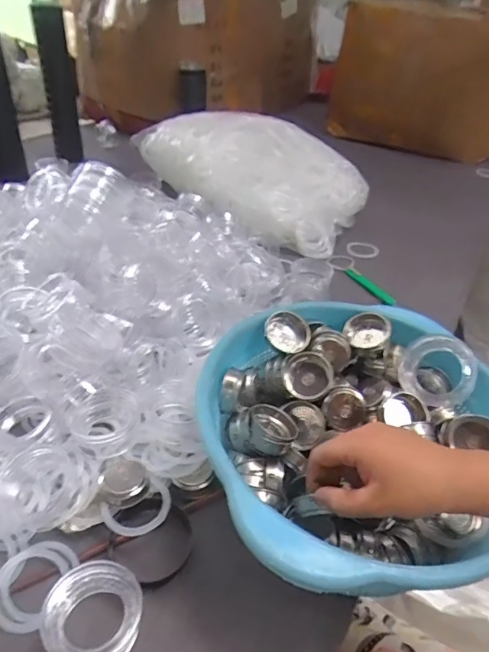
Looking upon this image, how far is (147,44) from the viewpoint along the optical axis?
1220mm

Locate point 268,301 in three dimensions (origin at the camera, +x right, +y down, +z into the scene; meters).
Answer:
(0.033, -0.033, 0.647)

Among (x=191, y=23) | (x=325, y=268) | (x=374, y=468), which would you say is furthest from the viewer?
(x=191, y=23)

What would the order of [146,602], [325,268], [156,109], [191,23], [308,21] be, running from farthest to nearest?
[308,21], [156,109], [191,23], [325,268], [146,602]

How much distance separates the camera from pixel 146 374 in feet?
1.77

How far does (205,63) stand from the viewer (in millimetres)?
1251

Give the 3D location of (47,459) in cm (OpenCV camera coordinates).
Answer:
(-18.0, 12.3, 43.3)

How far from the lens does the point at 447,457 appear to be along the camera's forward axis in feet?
1.06

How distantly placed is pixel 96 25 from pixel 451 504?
144.5 centimetres

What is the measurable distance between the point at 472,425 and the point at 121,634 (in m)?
0.34

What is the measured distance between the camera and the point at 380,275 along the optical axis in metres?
1.70

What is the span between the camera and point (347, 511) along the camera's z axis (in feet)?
1.10

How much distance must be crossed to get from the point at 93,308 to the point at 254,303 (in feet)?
0.72

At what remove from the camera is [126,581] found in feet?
1.19

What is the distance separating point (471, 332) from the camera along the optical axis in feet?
5.55

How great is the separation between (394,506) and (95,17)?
144.6cm

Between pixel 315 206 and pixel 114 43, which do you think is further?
pixel 114 43

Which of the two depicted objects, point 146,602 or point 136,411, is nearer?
point 146,602

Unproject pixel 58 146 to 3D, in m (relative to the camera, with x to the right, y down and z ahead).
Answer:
(-0.476, -0.459, 1.210)

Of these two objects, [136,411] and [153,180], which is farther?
[153,180]

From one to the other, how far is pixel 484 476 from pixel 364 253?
2.060 ft

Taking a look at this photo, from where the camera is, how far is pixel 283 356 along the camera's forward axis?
46.6 centimetres

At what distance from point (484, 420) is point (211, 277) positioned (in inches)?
13.77
